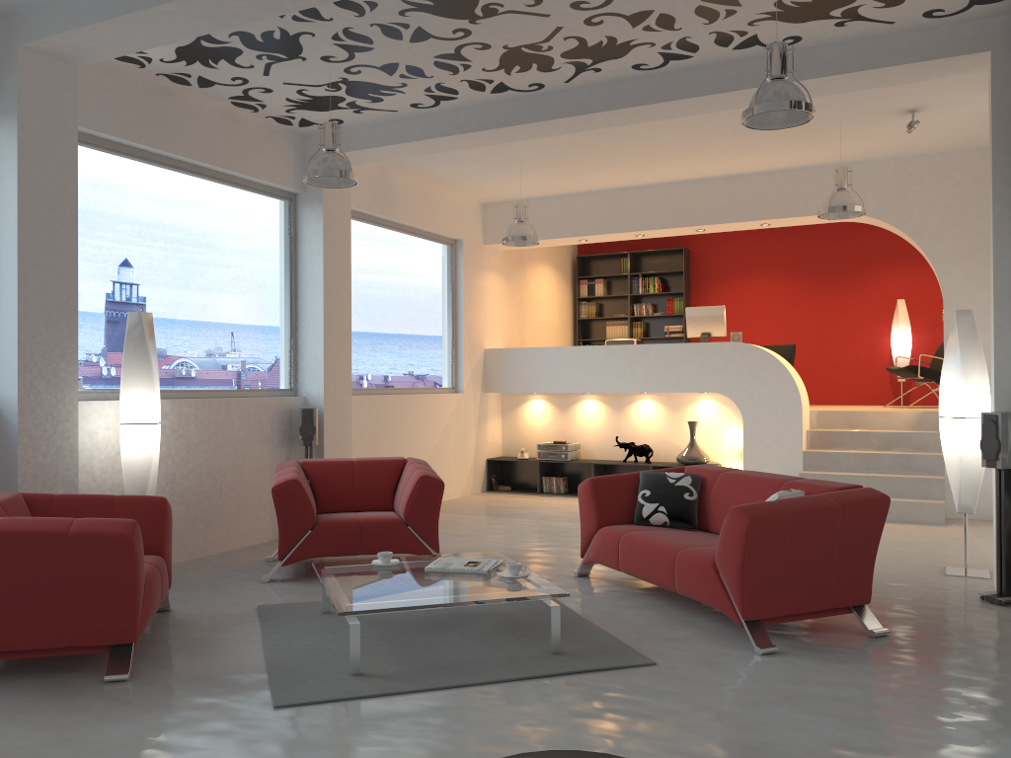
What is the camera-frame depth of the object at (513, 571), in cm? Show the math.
Edges: (496, 572), (530, 572)
Physical size across the view ~ 17.8 cm
Size in the image = 530 - 496 = 34 px
Focal length ~ 880 px
Distance = focal length * physical size / size in the image = 880 * 17.8 / 34 = 460.7 cm
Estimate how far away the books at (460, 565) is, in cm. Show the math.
Edges: (428, 564), (498, 566)
Physical size across the view ~ 37.9 cm
Size in the image = sqrt((498 - 428)**2 + (566 - 564)**2) = 70 px
Distance = focal length * physical size / size in the image = 880 * 37.9 / 70 = 476.5 cm
